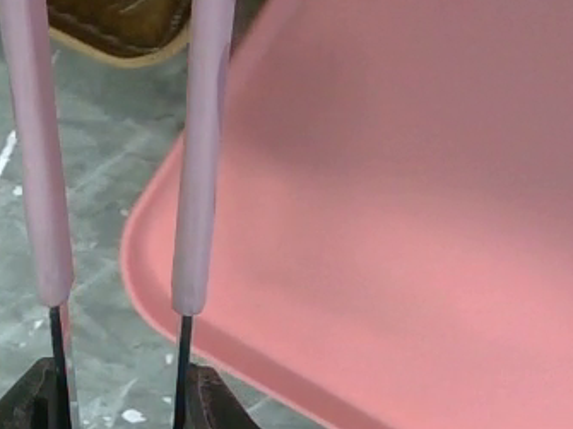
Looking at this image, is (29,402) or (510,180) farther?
(510,180)

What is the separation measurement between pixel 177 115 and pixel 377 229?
0.078 m

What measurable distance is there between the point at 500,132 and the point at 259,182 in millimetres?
78

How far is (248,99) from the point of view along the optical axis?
0.240 metres

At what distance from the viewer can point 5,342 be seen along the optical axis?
25.7 centimetres

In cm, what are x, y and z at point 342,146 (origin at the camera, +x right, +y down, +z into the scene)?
(1.7, -2.1, 24.9)

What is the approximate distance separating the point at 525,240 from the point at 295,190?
0.265ft

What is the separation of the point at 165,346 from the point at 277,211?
65mm

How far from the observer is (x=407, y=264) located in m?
0.265

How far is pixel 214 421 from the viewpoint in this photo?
0.104 m

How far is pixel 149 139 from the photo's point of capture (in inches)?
9.50

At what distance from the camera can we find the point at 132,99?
0.237 m

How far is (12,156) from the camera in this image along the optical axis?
23.7cm

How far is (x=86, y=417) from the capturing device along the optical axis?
271mm

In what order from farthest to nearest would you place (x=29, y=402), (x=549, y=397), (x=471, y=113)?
(x=549, y=397) → (x=471, y=113) → (x=29, y=402)

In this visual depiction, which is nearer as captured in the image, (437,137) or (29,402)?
(29,402)

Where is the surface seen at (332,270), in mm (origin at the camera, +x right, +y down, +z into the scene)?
(15, 20, 263)

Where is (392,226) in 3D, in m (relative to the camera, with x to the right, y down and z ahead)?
(0.034, 0.005, 0.260)

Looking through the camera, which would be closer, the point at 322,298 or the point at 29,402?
the point at 29,402

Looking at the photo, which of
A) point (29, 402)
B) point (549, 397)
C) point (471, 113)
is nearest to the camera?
point (29, 402)

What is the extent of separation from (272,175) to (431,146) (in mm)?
51

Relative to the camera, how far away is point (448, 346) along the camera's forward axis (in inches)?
10.94

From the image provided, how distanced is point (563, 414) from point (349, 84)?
5.96 inches
